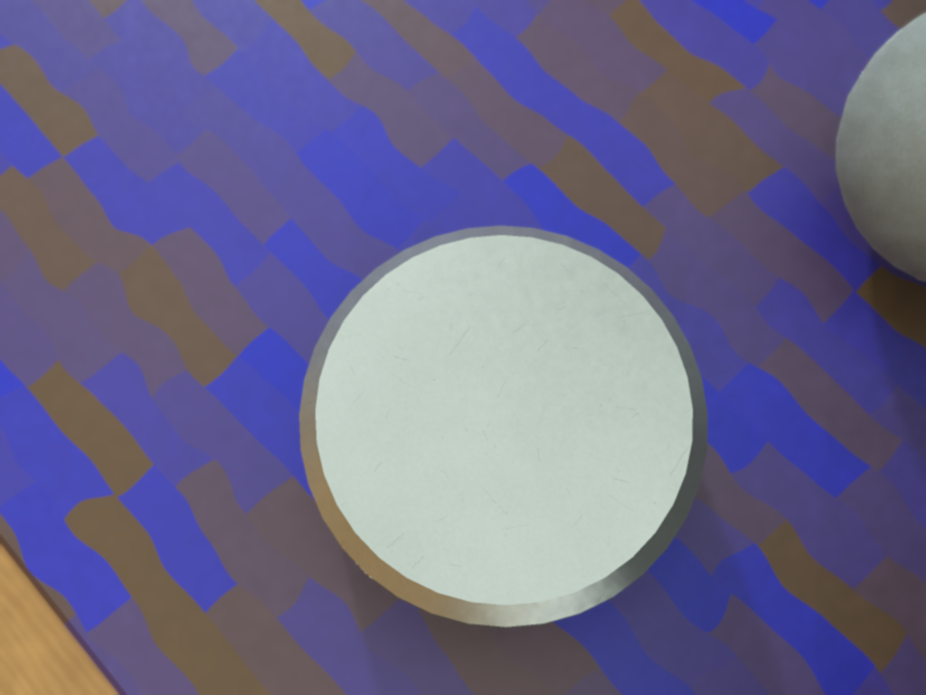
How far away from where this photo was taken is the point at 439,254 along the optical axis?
0.20 metres

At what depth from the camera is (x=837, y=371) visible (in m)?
0.23

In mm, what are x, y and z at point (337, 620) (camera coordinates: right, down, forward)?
(-29, 62, 215)

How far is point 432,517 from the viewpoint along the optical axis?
186mm

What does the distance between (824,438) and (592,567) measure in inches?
3.04

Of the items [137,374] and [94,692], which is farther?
[94,692]

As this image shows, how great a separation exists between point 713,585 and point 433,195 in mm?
118

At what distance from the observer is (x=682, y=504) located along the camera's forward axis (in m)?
0.19

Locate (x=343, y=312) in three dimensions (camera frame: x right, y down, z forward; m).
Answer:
(-0.025, -0.007, 0.201)

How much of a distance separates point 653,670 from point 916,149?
0.12 meters

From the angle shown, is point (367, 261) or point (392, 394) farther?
point (367, 261)

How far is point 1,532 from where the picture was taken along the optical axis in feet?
0.73

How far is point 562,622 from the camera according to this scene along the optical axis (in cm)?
21.4

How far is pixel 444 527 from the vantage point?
18.6 centimetres

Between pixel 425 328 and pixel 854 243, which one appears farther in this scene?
pixel 854 243

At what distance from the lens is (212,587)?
0.22 metres

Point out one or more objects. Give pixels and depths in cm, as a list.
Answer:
- can (503,426): 19.1 cm

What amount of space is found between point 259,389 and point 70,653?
27.31 inches
